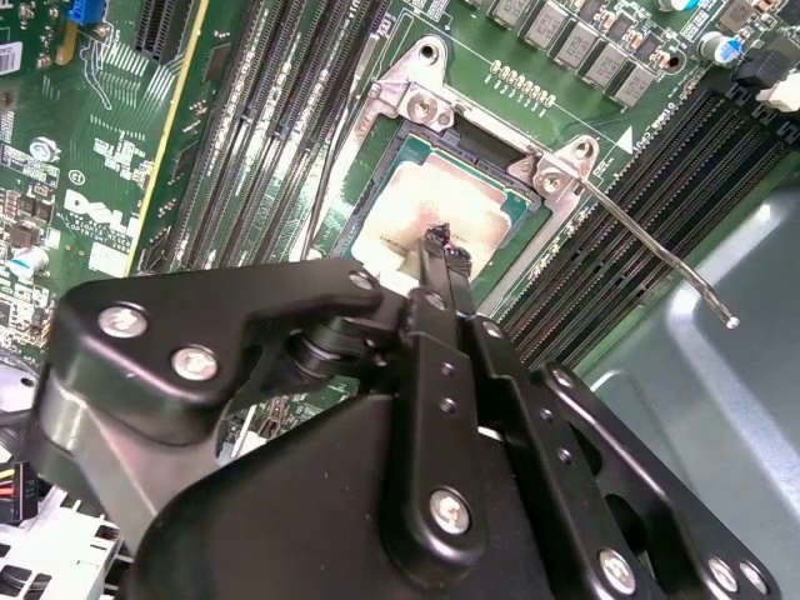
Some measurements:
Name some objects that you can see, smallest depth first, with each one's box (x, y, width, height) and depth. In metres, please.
white plastic connector: [756, 71, 44, 41]; 0.127 m
black RAM slot: [135, 0, 57, 65]; 0.127 m
silver capacitor: [699, 31, 45, 37]; 0.130 m
metal CPU socket bracket: [336, 35, 403, 294]; 0.140 m
black RAM slot: [501, 86, 291, 282]; 0.151 m
green motherboard: [0, 0, 800, 369]; 0.154 m
silver capacitor: [29, 136, 30, 26]; 0.154 m
silver capacitor: [6, 246, 43, 34]; 0.172 m

